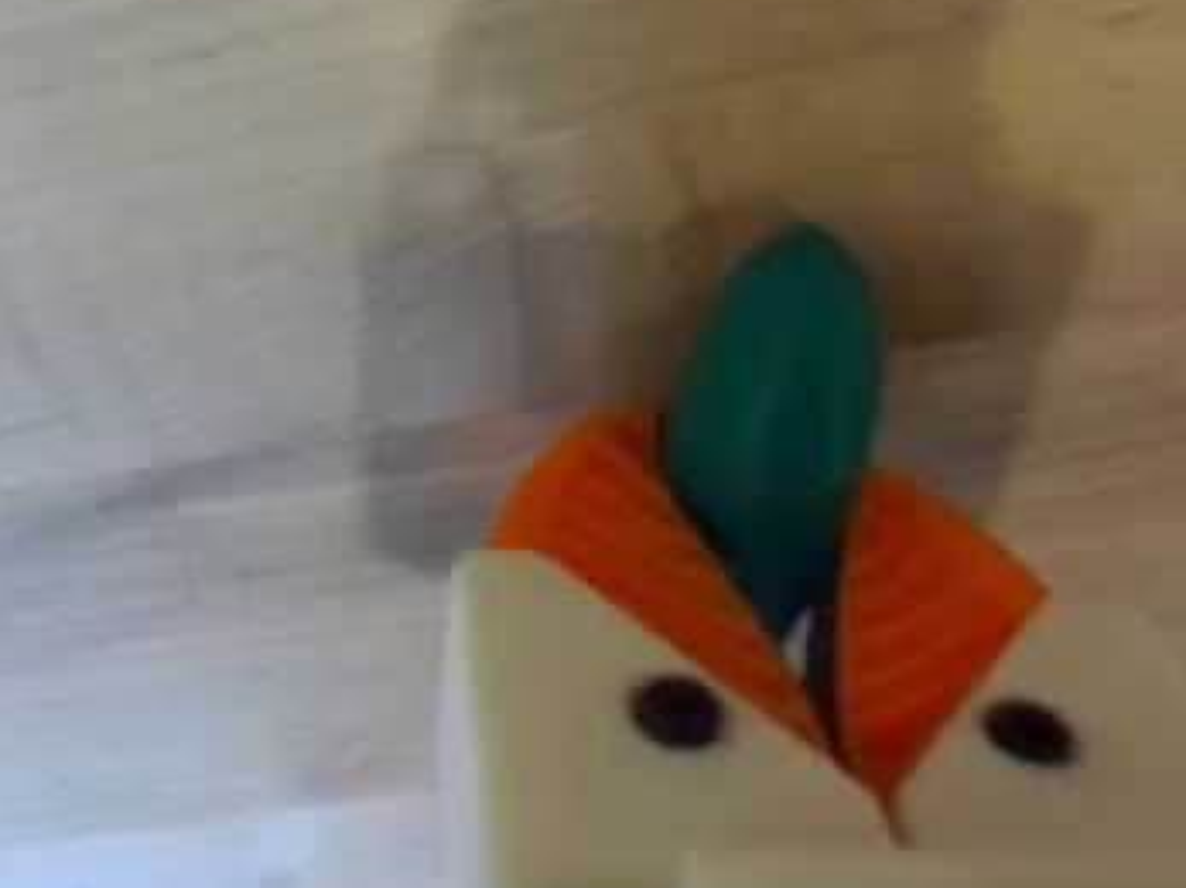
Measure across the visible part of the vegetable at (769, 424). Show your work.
True span: about 2.9 cm
Edge pixels: (668, 396), (869, 452)
Span in the image = sqrt((869 - 668)^2 + (452 - 396)^2) = 209 px
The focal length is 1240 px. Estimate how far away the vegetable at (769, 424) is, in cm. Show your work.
Depth = focal length * true span / span in the image = 1240 * 2.9 / 209 = 17.2 cm
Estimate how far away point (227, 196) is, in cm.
17.5
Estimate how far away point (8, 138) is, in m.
0.169
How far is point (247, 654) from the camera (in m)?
0.228
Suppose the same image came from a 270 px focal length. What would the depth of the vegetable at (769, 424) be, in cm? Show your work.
Depth = focal length * true span / span in the image = 270 * 2.9 / 209 = 3.7 cm
